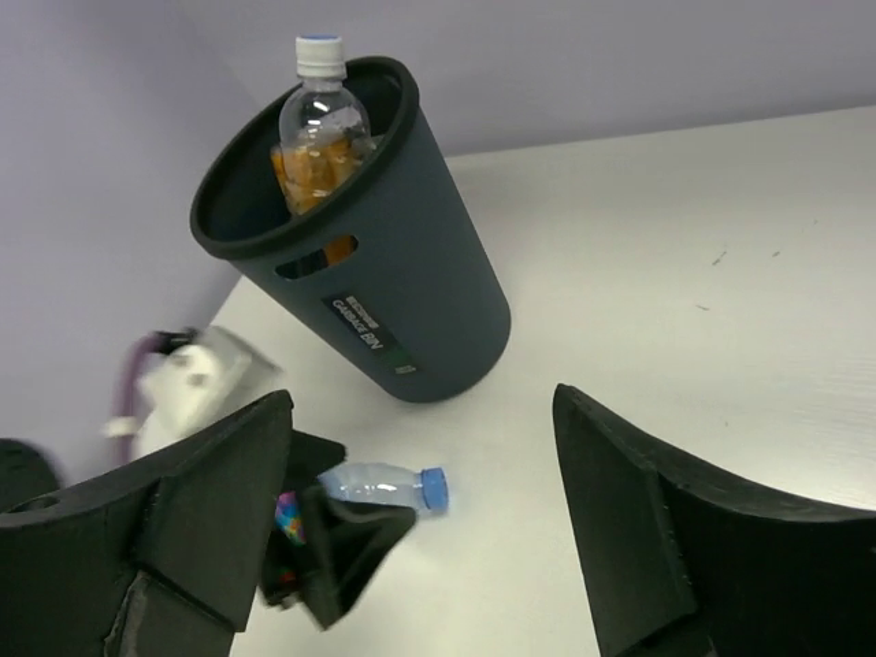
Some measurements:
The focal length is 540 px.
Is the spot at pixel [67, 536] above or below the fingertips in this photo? The spot at pixel [67, 536] appears below the fingertips in the photo.
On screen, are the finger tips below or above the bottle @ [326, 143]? In the shot, the finger tips are below the bottle @ [326, 143].
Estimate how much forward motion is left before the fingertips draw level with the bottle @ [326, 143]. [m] The bottle @ [326, 143]: 0.250 meters.
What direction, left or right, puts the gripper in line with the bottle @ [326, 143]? That's left.
